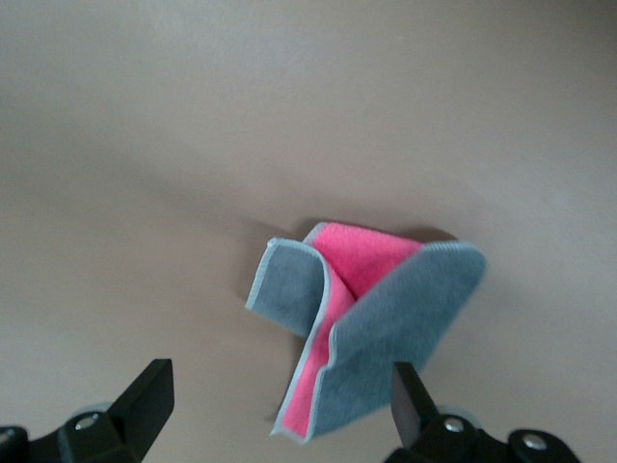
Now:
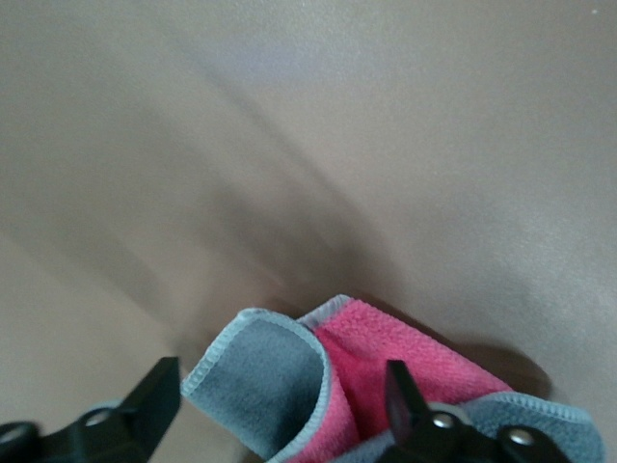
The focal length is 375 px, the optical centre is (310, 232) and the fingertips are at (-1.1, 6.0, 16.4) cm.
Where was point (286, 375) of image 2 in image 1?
[304, 278]
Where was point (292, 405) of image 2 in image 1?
[312, 296]
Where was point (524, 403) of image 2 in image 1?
[434, 248]
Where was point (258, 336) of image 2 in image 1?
[282, 257]
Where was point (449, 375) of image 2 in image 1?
[393, 248]
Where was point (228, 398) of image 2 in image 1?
[275, 302]
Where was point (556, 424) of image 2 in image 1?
[453, 253]
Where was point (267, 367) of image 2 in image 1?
[292, 276]
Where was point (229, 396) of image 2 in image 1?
[276, 301]
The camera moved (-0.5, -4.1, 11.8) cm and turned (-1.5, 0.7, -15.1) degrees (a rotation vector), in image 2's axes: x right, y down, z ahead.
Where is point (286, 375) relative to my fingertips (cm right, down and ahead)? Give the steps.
In image 1: (304, 278)
Lens distortion: small
Corrected for the turn = (304, 278) rotated by (1.5, -0.7, 15.1) degrees = (289, 264)
Shift in y = 264 - 375 = -111 px
Pixels from centre = 264 - 232 = 32 px
Depth = (focal length × move down - pixels from centre × move ahead) / shift = (375 × (-4.1) - 32 × 11.8) / (-111) = (-1537.5 - 377.6) / (-111) = -1915.1 / (-111) = 17.3 cm
Right of the camera = (x - centre x) × depth / focal length = (286 - 310) × 17.3 / 375 = -1.1 cm
Down from the camera = (y - centre y) × depth / focal length = (375 - 232) × 17.3 / 375 = 6.6 cm
From the fingertips = (right, down, depth) - fingertips = (-1.1, 6.6, 17.3) - (-1.1, 6.0, 16.4) = (0.0, 0.6, 0.9) cm
Between the fingers? maybe
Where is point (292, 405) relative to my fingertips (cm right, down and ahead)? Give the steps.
In image 1: (312, 296)
Lens distortion: small
Corrected for the turn = (312, 296) rotated by (1.5, -0.7, 15.1) degrees = (292, 284)
Shift in y = 284 - 405 = -121 px
Pixels from centre = 284 - 232 = 52 px
Depth = (focal length × move down - pixels from centre × move ahead) / shift = (375 × (-4.1) - 52 × 11.8) / (-121) = (-1537.5 - 613.6) / (-121) = -2151.1 / (-121) = 17.8 cm
Right of the camera = (x - centre x) × depth / focal length = (292 - 310) × 17.8 / 375 = -0.9 cm
Down from the camera = (y - centre y) × depth / focal length = (405 - 232) × 17.8 / 375 = 8.2 cm
From the fingertips = (right, down, depth) - fingertips = (-0.9, 8.2, 17.8) - (-1.1, 6.0, 16.4) = (0.2, 2.2, 1.4) cm
Between the fingers? no
